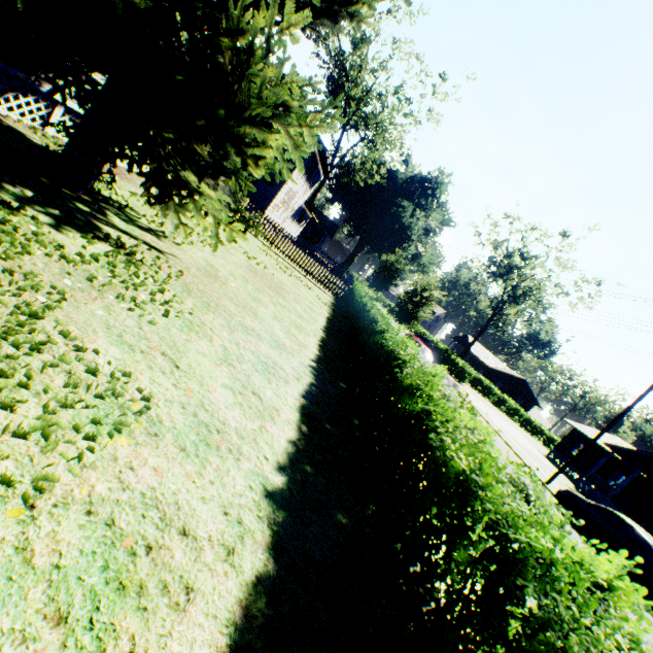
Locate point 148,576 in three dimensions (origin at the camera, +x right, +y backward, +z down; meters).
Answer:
(-1.14, -2.11, 1.61)

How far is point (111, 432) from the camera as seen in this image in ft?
8.98

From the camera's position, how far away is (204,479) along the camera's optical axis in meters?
3.02

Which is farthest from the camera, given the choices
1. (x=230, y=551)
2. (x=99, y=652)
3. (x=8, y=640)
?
(x=230, y=551)

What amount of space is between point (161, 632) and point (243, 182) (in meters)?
9.91

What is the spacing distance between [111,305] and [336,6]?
296 inches

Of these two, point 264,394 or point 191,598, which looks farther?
point 264,394

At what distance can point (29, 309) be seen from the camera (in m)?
3.19

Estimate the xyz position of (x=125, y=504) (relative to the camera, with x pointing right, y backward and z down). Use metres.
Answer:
(-1.46, -2.37, 1.29)

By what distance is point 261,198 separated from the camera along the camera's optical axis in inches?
1036

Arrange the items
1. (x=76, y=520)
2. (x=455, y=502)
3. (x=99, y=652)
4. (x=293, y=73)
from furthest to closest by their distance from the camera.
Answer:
(x=293, y=73), (x=455, y=502), (x=76, y=520), (x=99, y=652)

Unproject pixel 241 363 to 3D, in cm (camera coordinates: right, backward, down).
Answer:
(-142, -547, 61)

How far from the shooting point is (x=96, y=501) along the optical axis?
2265mm

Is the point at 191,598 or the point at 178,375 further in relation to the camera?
the point at 178,375

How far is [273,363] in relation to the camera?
6376mm

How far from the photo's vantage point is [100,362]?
3.36 meters

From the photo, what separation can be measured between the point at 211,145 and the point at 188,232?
495cm

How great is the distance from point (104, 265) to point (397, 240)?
59596 millimetres

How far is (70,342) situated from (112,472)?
5.11 feet

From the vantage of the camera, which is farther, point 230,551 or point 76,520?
point 230,551

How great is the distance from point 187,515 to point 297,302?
10745 mm

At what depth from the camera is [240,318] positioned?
7177 millimetres

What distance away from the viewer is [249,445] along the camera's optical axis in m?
3.86
